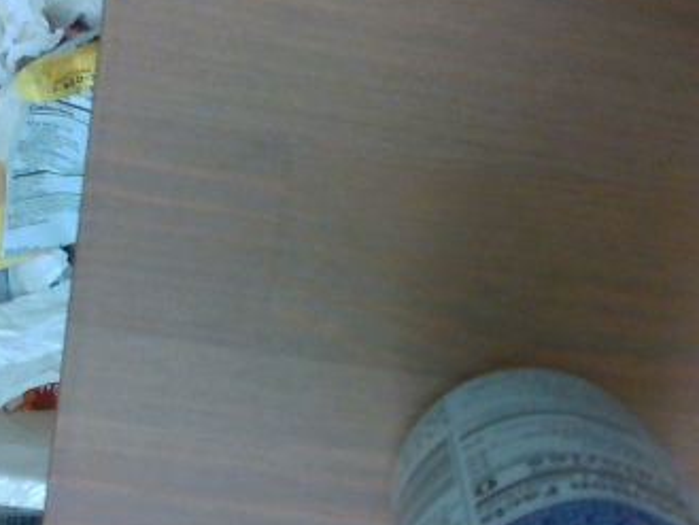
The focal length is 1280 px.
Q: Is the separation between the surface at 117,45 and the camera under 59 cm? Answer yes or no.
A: Yes.
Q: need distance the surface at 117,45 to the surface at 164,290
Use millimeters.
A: 51 mm.
